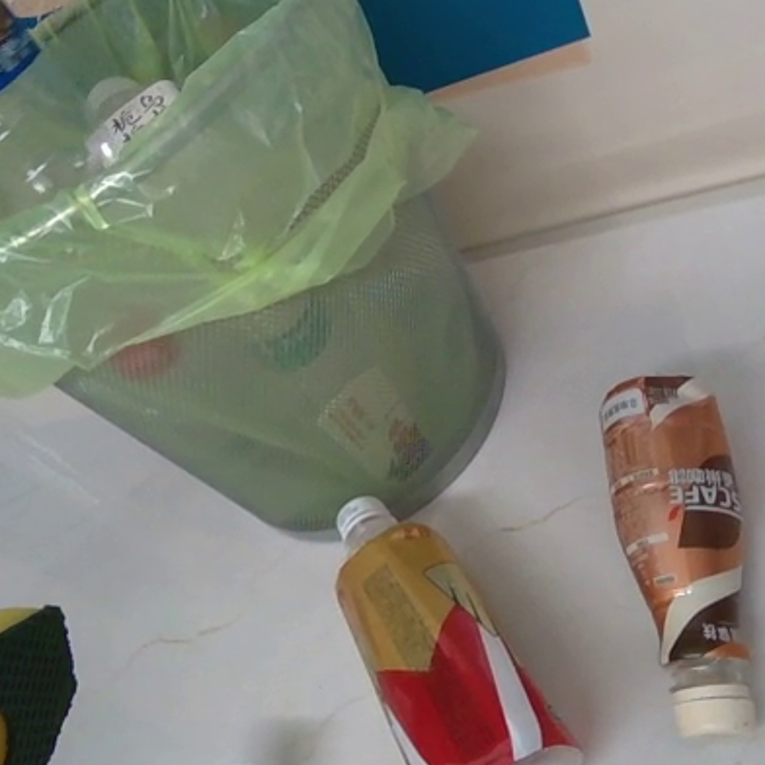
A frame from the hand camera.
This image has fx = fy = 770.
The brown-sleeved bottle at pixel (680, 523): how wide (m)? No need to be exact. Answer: I'd say 0.05 meters.
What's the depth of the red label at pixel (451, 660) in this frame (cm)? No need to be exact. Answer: Approximately 33 centimeters.
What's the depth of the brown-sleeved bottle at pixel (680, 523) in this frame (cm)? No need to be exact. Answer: That's 34 centimeters.
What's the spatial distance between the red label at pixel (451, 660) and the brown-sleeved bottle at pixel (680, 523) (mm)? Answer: Around 118 millimeters, point to point.
